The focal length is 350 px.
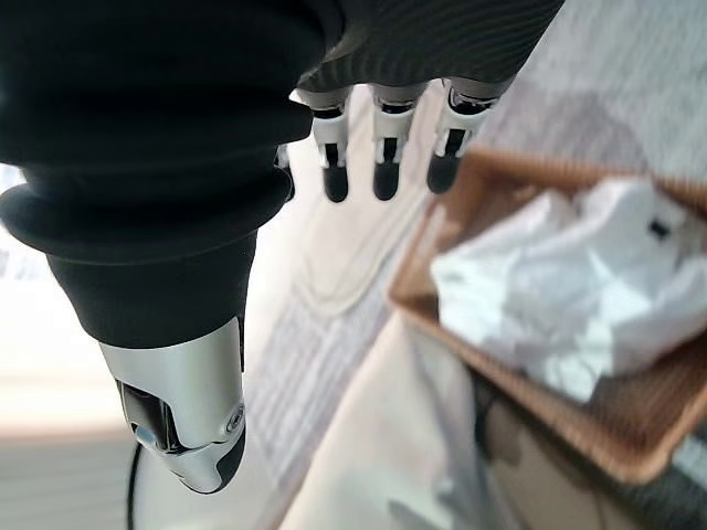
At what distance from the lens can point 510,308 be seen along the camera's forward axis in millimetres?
405

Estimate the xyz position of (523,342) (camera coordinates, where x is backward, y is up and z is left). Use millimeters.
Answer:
(-406, -72, -213)

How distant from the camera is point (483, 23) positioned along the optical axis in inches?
3.21

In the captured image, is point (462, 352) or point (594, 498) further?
point (462, 352)

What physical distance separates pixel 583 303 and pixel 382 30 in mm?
386

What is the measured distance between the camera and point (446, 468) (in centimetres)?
34.5

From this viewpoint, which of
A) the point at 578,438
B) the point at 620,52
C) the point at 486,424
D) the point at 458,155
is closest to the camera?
the point at 458,155

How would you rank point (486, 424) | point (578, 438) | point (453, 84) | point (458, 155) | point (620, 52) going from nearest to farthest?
point (453, 84), point (458, 155), point (578, 438), point (486, 424), point (620, 52)

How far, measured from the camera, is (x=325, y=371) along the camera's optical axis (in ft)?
3.088

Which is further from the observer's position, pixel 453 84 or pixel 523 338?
pixel 523 338

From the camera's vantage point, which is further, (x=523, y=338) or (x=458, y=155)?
(x=523, y=338)

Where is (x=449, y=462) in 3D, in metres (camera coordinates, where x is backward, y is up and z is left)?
(-0.350, -0.183, -0.109)

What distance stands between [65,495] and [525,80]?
2508 mm

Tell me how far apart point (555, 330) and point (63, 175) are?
0.444 metres

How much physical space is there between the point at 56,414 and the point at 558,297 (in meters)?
2.306

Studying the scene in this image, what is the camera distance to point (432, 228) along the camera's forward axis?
0.530 m

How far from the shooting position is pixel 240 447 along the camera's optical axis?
0.286 feet

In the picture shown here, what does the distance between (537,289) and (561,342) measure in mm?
64

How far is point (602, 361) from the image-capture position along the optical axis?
0.375 metres

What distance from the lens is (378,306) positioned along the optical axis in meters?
0.836

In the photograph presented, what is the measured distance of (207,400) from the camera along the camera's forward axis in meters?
0.068

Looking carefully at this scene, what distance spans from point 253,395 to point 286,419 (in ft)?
0.744

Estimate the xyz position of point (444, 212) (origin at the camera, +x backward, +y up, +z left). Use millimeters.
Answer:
(-531, 105, -159)
